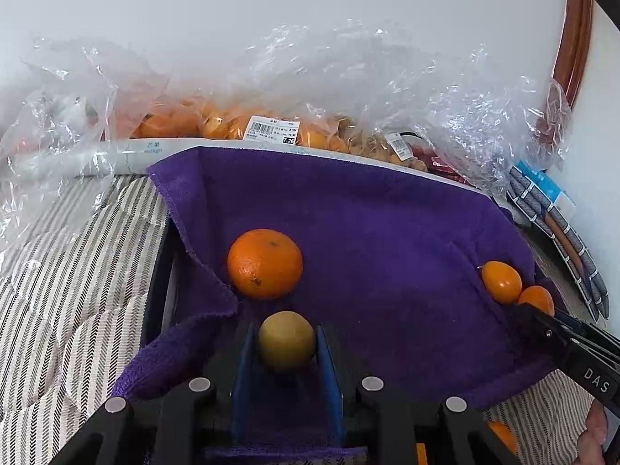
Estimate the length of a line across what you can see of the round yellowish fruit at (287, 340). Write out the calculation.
Actual size ≈ 2.6 cm
Endpoints: (287, 311), (287, 371)
Apparent size = 371 - 311 = 60 px
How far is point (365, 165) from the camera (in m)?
0.24
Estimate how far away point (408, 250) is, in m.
0.21
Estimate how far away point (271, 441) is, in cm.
9.8
